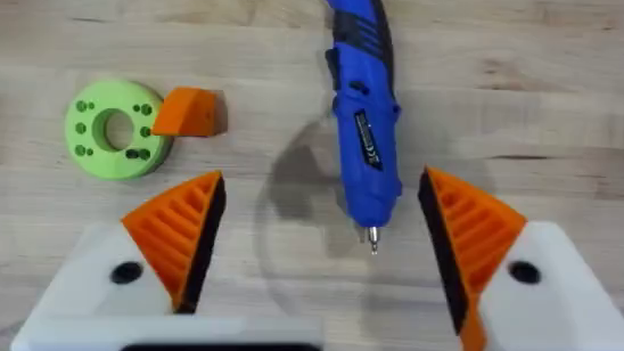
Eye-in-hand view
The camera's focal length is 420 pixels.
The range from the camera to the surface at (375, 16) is 0.329 m.
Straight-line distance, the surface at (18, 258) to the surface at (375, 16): 0.393 m.
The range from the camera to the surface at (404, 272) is 0.382 m.
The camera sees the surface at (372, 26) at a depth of 0.329 m.
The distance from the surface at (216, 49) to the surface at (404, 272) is 0.264 m.
